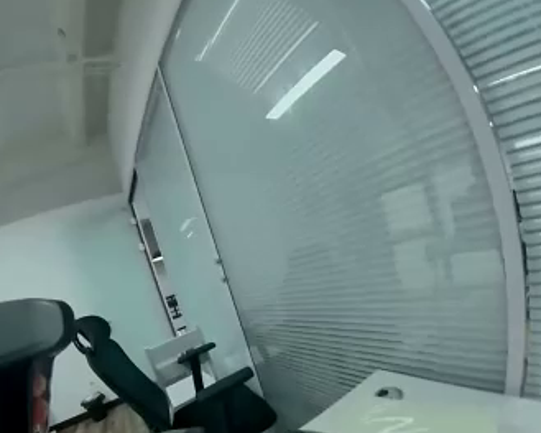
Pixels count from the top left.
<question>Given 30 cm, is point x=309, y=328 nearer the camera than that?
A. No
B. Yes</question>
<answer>A.</answer>
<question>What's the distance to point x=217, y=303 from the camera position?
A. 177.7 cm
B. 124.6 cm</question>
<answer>B.</answer>
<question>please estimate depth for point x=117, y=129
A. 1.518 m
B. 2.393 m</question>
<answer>B.</answer>
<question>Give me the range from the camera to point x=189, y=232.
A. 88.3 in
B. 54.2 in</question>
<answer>B.</answer>
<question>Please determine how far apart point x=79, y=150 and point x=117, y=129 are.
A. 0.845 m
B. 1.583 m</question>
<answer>A.</answer>
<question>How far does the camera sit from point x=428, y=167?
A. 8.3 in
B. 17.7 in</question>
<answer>B.</answer>
